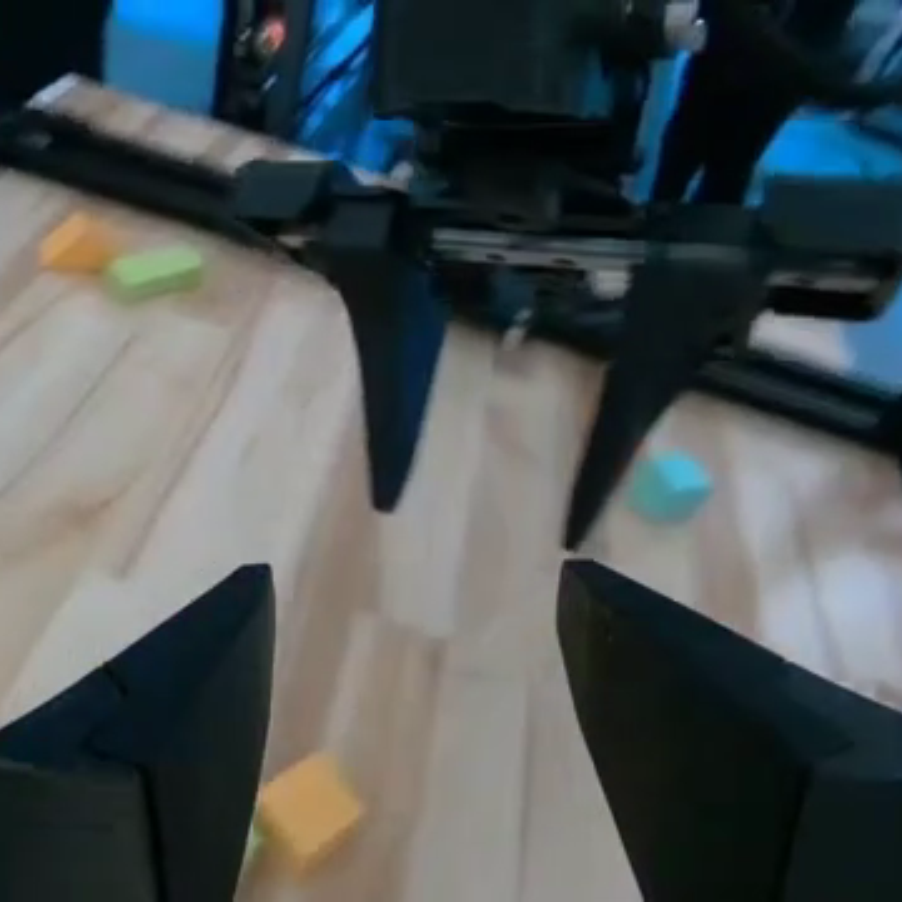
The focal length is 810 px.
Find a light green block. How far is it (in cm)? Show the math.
Pixel: (151, 274)
Endpoints: (110, 282), (201, 264)
Apparent size = √((201 - 110)² + (282 - 264)²) = 93 px
Actual size ≈ 6.4 cm
Depth = focal length × actual size / apparent size = 810 × 6.4 / 93 = 55.7 cm
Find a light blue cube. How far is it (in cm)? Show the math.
Pixel: (670, 489)
Endpoints: (640, 514), (695, 459)
Apparent size = √((695 - 640)² + (514 - 459)²) = 78 px
Actual size ≈ 4.7 cm
Depth = focal length × actual size / apparent size = 810 × 4.7 / 78 = 48.8 cm
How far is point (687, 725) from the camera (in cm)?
7.3
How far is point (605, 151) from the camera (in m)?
0.204
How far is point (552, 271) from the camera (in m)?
0.232
